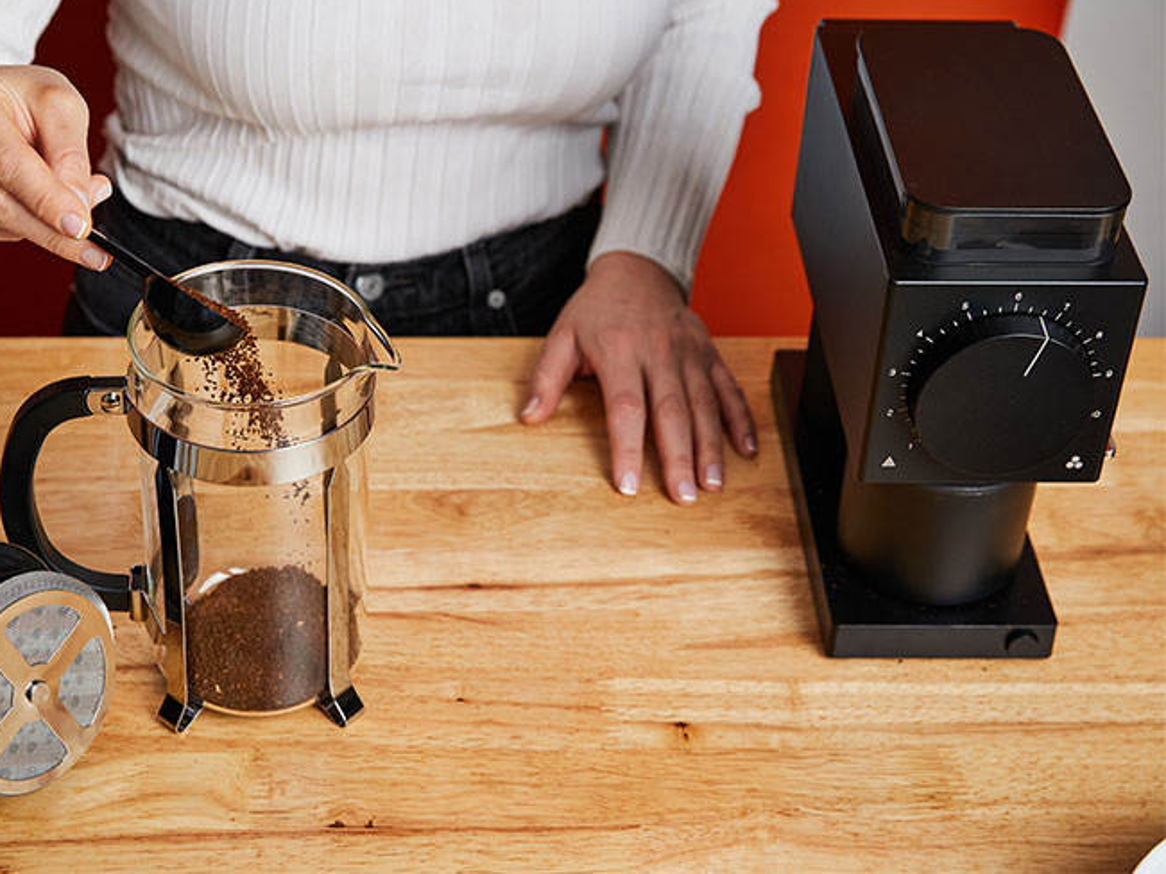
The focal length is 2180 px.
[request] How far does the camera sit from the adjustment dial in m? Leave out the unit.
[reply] 0.841
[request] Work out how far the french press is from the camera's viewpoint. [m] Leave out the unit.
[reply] 0.860
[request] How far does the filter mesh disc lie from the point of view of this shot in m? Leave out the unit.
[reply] 0.829
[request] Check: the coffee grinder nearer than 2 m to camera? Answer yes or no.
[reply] yes
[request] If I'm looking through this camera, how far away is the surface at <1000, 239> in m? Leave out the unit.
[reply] 0.823
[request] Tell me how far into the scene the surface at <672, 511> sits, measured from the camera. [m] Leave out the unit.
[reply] 1.015
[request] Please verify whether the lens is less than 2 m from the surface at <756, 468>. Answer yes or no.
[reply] yes
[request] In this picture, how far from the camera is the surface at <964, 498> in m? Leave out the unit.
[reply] 0.901
